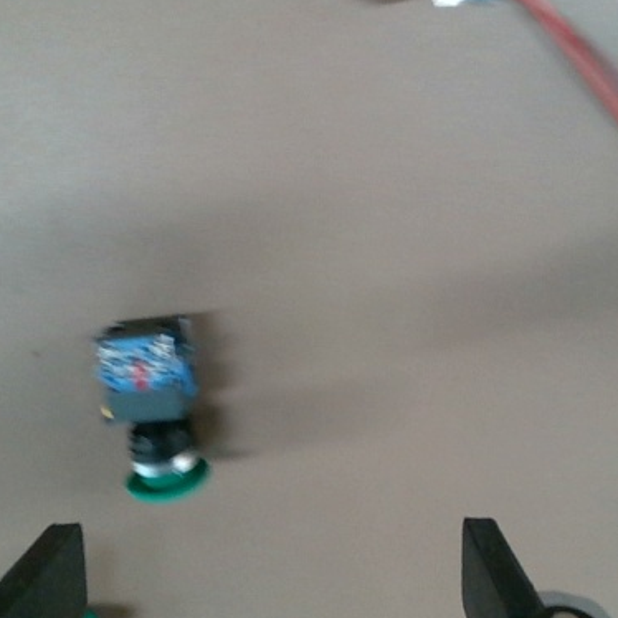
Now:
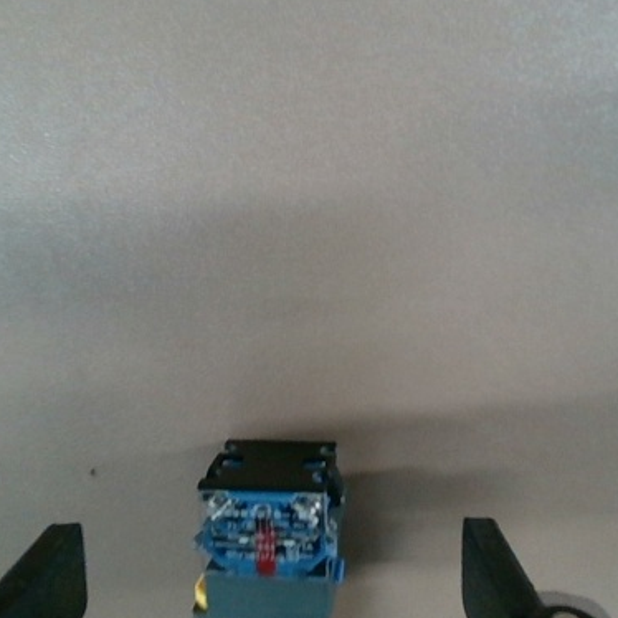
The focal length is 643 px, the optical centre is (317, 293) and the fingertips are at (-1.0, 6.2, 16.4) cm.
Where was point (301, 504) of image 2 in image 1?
[155, 344]
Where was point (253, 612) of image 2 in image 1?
[139, 413]
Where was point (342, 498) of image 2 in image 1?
[190, 346]
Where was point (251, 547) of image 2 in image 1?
[130, 374]
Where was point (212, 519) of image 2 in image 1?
[103, 360]
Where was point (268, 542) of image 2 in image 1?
[140, 370]
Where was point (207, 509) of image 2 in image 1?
[99, 353]
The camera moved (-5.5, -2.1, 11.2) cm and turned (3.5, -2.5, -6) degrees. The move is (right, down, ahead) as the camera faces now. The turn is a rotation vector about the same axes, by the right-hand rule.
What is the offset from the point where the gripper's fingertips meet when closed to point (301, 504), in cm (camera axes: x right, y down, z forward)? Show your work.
Same point in image 1: (155, 344)
Lens distortion: small
With the camera's turn undone = (155, 344) rotated by (-3.5, 2.5, 6) degrees = (177, 367)
Parallax in y = 367 - 504 = -137 px
Pixels from centre = 367 - 293 = 74 px
Depth = (focal length · move down - pixels from centre · move ahead) / parallax = (643 · (-2.1) - 74 · 11.2) / (-137) = (-1350.3 - 828.8) / (-137) = -2179.1 / (-137) = 15.9 cm
Right of the camera = (x - centre x) · depth / focal length = (301 - 317) · 15.9 / 643 = -0.4 cm
Down from the camera = (y - centre y) · depth / focal length = (504 - 293) · 15.9 / 643 = 5.2 cm
From the fingertips = (right, down, depth) - fingertips = (-0.4, 5.2, 15.9) - (-1.0, 6.2, 16.4) = (0.6, -1.0, -0.5) cm
Would the fingertips close on that exact spot? yes
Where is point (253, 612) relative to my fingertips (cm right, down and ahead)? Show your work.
Same point in image 1: (139, 413)
Lens distortion: small
With the camera's turn undone = (139, 413) rotated by (-3.5, 2.5, 6) degrees = (153, 435)
Parallax in y = 435 - 612 = -177 px
Pixels from centre = 435 - 293 = 142 px
Depth = (focal length · move down - pixels from centre · move ahead) / parallax = (643 · (-2.1) - 142 · 11.2) / (-177) = (-1350.3 - 1590.4) / (-177) = -2940.7 / (-177) = 16.6 cm
Right of the camera = (x - centre x) · depth / focal length = (253 - 317) · 16.6 / 643 = -1.7 cm
Down from the camera = (y - centre y) · depth / focal length = (612 - 293) · 16.6 / 643 = 8.2 cm
From the fingertips = (right, down, depth) - fingertips = (-1.7, 8.2, 16.6) - (-1.0, 6.2, 16.4) = (-0.7, 2.0, 0.2) cm
Would the fingertips close on that exact spot? no
